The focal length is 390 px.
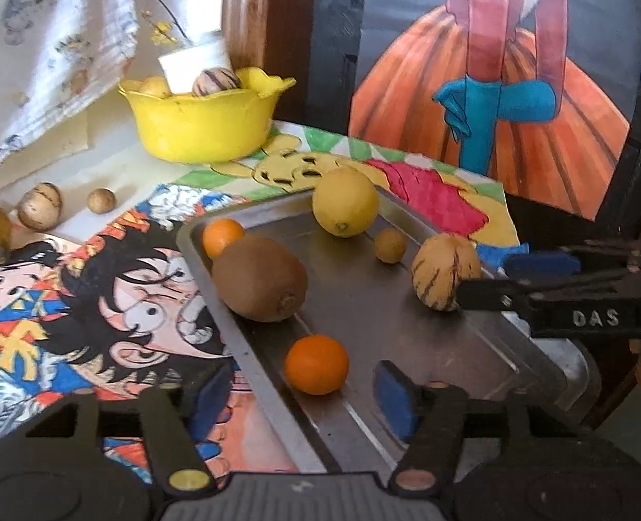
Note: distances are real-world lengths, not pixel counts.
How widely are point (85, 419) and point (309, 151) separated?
0.487 meters

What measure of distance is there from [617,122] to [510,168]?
28.2 centimetres

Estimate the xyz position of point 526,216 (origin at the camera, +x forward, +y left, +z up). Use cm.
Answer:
(77.2, -46.1, 10.2)

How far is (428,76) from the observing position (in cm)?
67.6

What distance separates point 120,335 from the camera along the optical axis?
22.1 centimetres

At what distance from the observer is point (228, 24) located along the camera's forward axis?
0.504 m

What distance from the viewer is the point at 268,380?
0.638 ft

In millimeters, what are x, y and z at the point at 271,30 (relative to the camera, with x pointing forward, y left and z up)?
(524, 73, 360)

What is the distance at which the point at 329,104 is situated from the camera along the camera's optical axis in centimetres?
76.2

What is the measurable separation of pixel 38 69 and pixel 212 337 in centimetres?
34.4

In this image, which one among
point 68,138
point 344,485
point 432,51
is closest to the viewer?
point 344,485

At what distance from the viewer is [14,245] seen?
0.917ft

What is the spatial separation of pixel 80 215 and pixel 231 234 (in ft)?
0.598

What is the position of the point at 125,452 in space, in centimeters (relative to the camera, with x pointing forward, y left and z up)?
(15.5, 9.5, -9.4)

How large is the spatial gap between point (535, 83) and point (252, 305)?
720 millimetres

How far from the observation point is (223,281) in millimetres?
226

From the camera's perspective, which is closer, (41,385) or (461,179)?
(41,385)

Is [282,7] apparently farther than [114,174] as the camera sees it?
Yes

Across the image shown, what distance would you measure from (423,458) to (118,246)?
1.005 ft

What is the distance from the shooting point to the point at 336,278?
0.950 ft

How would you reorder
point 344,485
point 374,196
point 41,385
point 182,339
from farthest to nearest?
point 374,196
point 182,339
point 41,385
point 344,485

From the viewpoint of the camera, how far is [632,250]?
18.7 cm

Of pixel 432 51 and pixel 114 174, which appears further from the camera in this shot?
pixel 432 51
